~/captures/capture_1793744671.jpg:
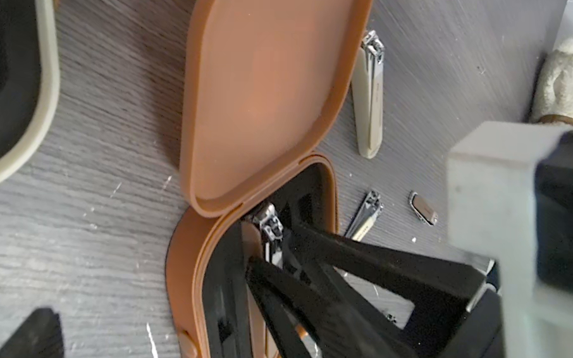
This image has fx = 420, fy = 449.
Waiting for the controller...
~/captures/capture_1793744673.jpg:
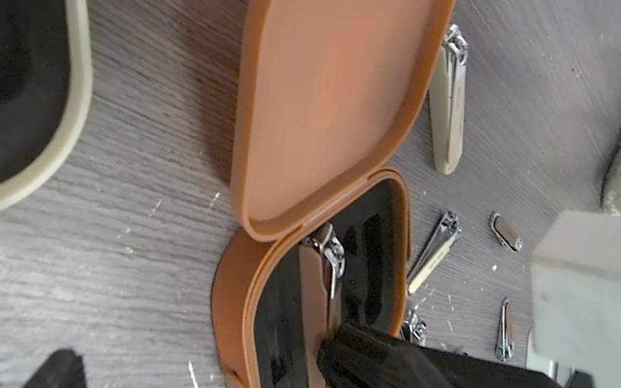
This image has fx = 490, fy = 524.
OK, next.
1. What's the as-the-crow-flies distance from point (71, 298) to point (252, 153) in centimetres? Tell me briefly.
Straight-line distance, point (71, 298) to point (252, 153): 6.8 cm.
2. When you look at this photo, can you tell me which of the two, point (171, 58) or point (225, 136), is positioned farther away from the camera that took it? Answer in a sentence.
In this photo, of point (171, 58) and point (225, 136), the more distant one is point (225, 136).
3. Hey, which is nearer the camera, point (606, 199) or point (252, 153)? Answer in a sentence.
The nearer to the camera, of point (606, 199) and point (252, 153), is point (252, 153).
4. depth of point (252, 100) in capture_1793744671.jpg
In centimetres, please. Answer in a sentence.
Looking through the camera, point (252, 100) in capture_1793744671.jpg is about 16.6 cm away.
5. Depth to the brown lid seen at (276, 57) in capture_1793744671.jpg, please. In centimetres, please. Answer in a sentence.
The brown lid seen at (276, 57) in capture_1793744671.jpg has a depth from the camera of 16.5 cm.
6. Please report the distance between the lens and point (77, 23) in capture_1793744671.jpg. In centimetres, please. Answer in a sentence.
The estimated depth of point (77, 23) in capture_1793744671.jpg from the camera is 12.1 cm.
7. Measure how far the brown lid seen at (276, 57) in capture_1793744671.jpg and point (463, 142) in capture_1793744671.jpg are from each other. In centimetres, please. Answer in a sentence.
The Euclidean distance from the brown lid seen at (276, 57) in capture_1793744671.jpg to point (463, 142) in capture_1793744671.jpg measures 6.9 cm.
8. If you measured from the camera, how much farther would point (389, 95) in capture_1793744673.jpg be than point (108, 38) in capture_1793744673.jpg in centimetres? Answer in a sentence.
With point (108, 38) in capture_1793744673.jpg set to zero depth, point (389, 95) in capture_1793744673.jpg sits at 7.9 cm.
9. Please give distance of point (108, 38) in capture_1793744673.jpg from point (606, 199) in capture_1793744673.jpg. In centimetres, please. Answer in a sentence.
A string stretched from point (108, 38) in capture_1793744673.jpg to point (606, 199) in capture_1793744673.jpg would measure 72.0 cm.
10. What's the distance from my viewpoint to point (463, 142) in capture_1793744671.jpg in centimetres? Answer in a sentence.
The distance between the lens and point (463, 142) in capture_1793744671.jpg is 13.0 cm.
